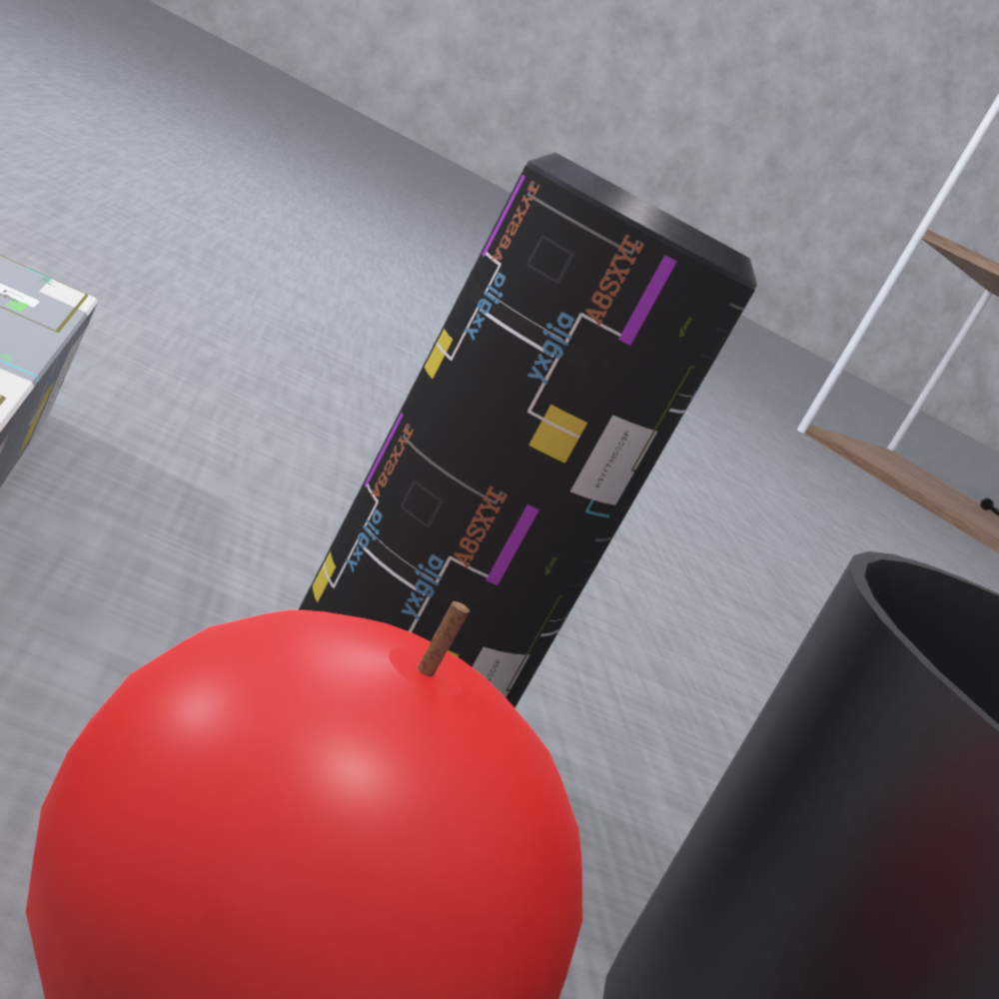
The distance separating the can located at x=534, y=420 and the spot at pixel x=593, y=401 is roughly 12 millimeters.
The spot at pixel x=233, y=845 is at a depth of 144 millimeters.
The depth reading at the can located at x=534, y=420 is 248 millimeters.
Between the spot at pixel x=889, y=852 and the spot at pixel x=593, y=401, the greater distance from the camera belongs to the spot at pixel x=593, y=401.
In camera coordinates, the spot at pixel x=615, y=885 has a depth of 290 millimeters.
